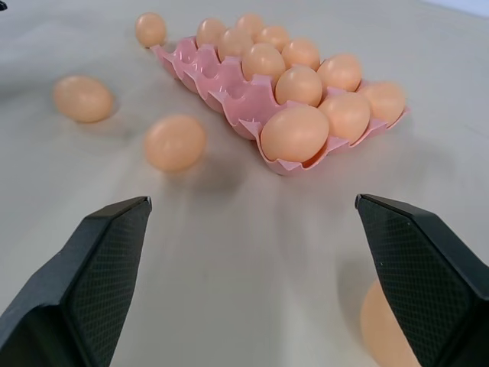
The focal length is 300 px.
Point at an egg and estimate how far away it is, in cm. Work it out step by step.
Location: (294, 134)
Opposite edges: (260, 134), (328, 134)
Size in the image = 328 - 260 = 68 px
True size ≈ 4.6 cm
Distance from the camera = focal length · true size / size in the image = 300 · 4.6 / 68 = 20.3 cm
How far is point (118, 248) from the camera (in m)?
0.07
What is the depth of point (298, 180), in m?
0.23
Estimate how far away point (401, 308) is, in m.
0.08
